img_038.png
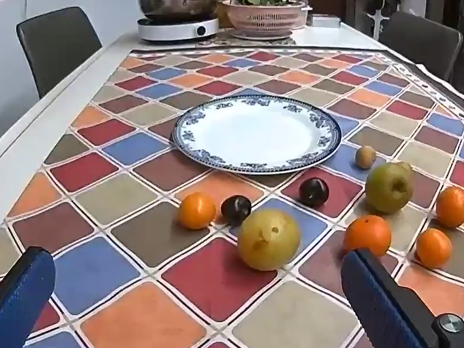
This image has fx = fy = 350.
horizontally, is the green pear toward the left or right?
right
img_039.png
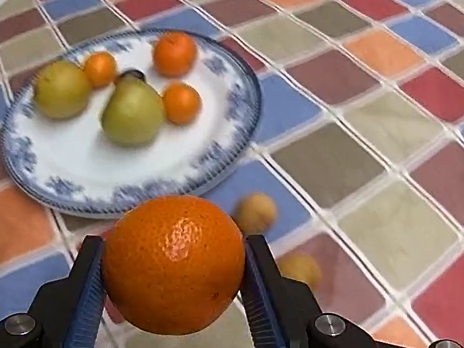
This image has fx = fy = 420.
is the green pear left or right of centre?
left
